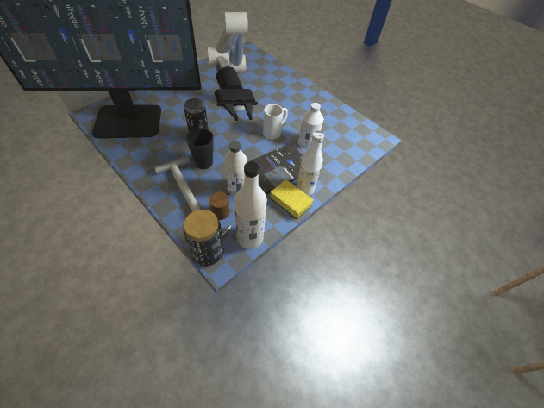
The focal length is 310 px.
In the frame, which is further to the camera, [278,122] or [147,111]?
[147,111]

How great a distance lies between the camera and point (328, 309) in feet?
5.171

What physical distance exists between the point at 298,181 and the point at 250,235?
0.257 metres

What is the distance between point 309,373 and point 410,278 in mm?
759

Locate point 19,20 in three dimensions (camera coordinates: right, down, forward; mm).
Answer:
(-666, -485, 815)

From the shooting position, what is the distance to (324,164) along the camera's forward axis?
1066 mm

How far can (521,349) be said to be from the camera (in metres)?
1.524

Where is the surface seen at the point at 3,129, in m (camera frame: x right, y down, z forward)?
(-1.855, -0.513, 2.134)

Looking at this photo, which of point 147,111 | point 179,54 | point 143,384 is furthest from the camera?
point 143,384

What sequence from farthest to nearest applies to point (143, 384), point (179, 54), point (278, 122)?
point (143, 384), point (278, 122), point (179, 54)

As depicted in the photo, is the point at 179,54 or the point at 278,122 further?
the point at 278,122

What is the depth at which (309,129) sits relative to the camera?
102.7 cm

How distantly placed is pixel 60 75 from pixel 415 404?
185.8cm

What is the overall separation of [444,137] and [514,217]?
76.3 cm

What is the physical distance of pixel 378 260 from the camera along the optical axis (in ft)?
5.745

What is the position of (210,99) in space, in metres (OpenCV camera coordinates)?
(-0.243, -0.415, 1.225)

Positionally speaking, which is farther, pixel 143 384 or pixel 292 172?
pixel 143 384

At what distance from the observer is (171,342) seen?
1.440 meters

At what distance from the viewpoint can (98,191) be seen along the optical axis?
1.897m

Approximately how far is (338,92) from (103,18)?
2123 millimetres

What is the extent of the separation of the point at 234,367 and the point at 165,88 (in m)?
1.200

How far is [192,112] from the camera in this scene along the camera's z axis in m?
0.977

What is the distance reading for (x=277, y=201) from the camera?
94.5 cm
